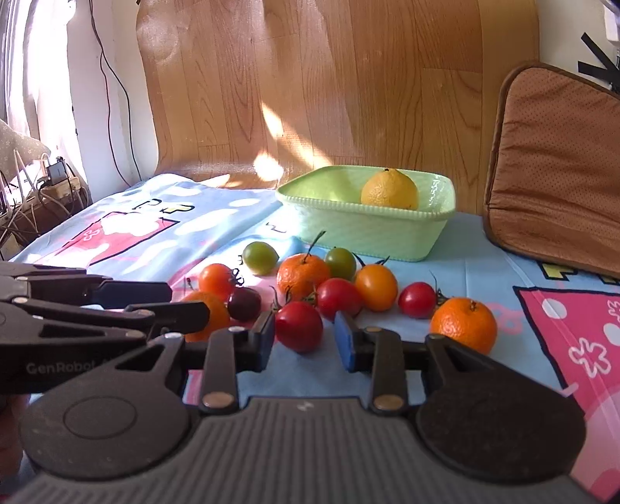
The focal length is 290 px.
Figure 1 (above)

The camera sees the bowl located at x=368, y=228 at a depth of 24.5 centimetres.
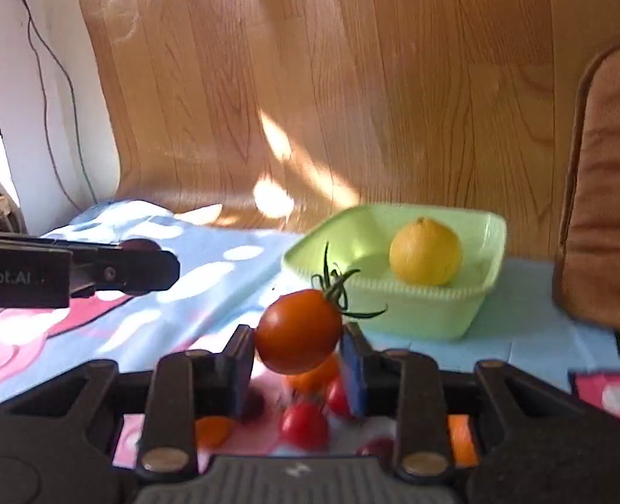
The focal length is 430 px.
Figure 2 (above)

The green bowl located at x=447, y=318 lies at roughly 30.4 centimetres from the camera.
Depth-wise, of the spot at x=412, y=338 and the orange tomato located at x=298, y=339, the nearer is the orange tomato located at x=298, y=339.
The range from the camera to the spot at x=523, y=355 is 29.4 centimetres.
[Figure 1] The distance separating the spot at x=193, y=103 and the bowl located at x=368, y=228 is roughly 48.8 centimetres.
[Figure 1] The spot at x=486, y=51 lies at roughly 25.6 centimetres from the camera.
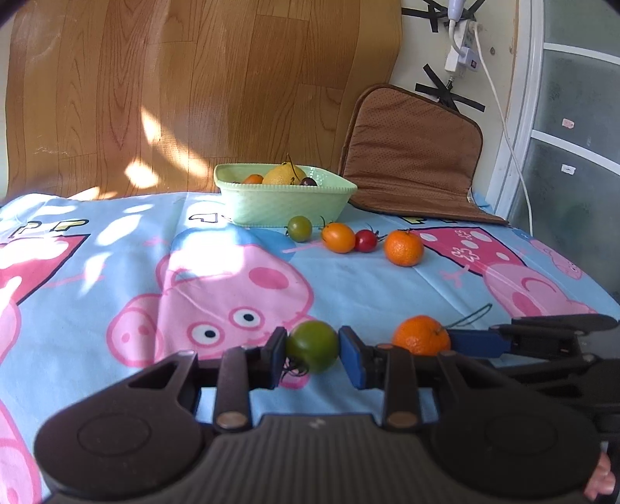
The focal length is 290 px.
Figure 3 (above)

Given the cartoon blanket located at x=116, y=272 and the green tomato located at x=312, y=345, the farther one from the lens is the cartoon blanket.
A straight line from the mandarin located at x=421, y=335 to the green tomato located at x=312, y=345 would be 6.9 centimetres long.
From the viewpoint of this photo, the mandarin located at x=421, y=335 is 16.3 centimetres away.
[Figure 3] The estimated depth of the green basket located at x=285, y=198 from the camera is 31.5 centimetres.
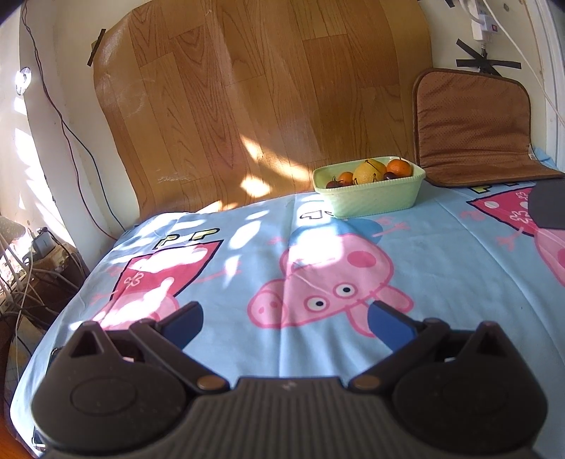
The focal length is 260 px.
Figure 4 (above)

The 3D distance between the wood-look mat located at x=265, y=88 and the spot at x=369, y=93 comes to 21.3 centimetres.
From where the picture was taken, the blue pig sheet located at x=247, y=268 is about 33.0 centimetres away.
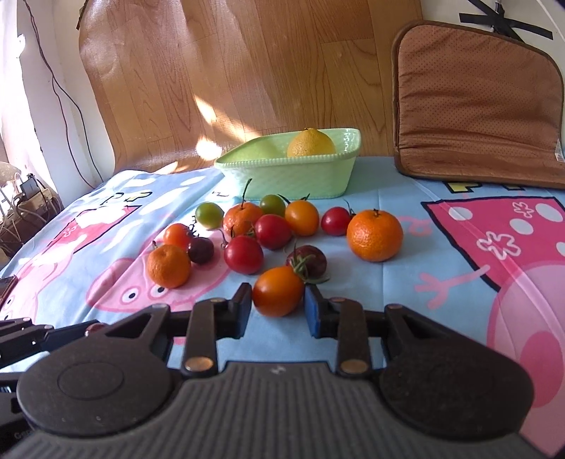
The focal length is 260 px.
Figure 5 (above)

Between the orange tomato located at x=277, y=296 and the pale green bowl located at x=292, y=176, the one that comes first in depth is the orange tomato.
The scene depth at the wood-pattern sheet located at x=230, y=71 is 42.2 centimetres.
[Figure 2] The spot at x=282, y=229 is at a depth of 56.9 centimetres.
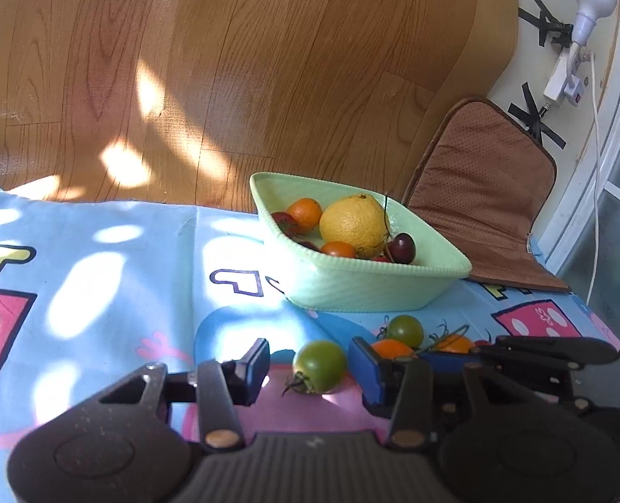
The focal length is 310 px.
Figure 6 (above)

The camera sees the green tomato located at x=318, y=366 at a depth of 15.1 centimetres.
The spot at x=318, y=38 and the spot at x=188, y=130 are 17.4 centimetres apart.
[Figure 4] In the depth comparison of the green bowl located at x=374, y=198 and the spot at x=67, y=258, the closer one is the green bowl located at x=374, y=198.
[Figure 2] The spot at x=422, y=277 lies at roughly 37.2 centimetres from the camera.
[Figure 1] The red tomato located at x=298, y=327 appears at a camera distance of 16.4 centimetres.
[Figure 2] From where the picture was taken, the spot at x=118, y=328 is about 38.4 centimetres away.
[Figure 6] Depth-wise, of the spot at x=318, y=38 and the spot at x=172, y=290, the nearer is the spot at x=172, y=290.
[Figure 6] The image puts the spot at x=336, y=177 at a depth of 40.7 centimetres.
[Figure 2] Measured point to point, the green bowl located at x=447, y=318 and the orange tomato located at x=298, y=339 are 19.7 centimetres apart.
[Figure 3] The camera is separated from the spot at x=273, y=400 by 14.2 centimetres.
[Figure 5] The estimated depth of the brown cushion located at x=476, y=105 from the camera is 31.3 centimetres.
